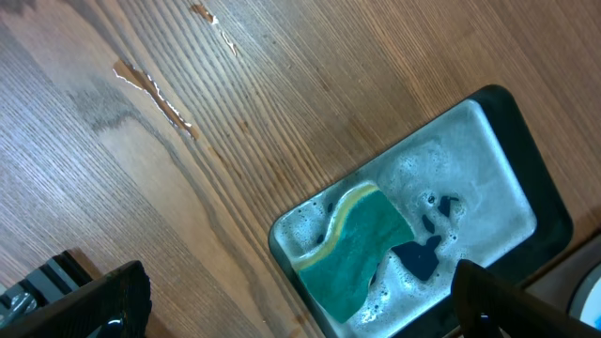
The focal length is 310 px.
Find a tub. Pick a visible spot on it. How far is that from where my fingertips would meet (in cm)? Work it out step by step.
Where the fingertips would meet: at (298, 277), depth ≈ 9.5 cm
Tub: at (508, 161), depth ≈ 33.0 cm
Forward = object depth - fingertip depth = 33.0 - 9.5 = 23.5 cm
Right of the fingertips ≈ 22.7 cm
Down from the fingertips ≈ -4.4 cm
Total distance = √(forward² + right² + down²) = √(23.5² + 22.7² + (-4.4)²) = 33.0 cm
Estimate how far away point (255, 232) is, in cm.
29.6
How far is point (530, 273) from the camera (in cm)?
34.0
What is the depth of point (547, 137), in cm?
34.0
